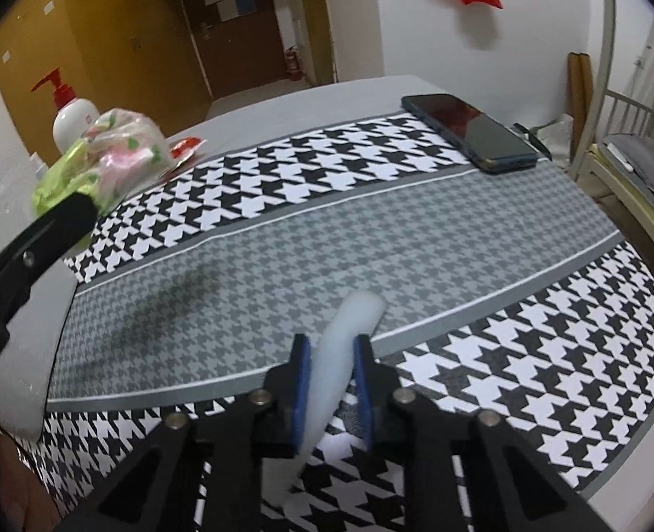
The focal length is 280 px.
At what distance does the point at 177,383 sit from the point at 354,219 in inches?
5.89

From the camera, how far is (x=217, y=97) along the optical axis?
3017mm

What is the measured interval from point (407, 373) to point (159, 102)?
219.9cm

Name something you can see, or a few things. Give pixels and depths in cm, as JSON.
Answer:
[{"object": "white foam tube", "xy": [343, 348], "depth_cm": 11.9}, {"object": "dark phone", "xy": [468, 132], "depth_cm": 22.4}]

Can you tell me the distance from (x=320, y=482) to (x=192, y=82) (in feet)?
10.73

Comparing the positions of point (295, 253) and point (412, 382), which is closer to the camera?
point (412, 382)

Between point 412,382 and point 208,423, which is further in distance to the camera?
point 412,382

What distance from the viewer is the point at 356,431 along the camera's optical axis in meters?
0.11

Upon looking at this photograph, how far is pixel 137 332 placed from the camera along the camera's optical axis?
0.15 meters

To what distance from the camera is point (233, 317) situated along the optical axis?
153mm

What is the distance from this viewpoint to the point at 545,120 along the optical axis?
4.058 feet

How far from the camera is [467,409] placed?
0.10 meters

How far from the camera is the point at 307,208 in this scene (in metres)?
0.20

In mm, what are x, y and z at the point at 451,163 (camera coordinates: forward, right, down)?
(213, 106, -87)

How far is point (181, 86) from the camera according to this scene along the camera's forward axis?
1.95m

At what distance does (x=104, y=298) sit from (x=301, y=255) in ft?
0.57

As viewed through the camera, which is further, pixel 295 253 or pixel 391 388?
pixel 295 253

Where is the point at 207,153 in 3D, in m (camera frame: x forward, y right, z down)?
(0.290, -0.139, -0.131)
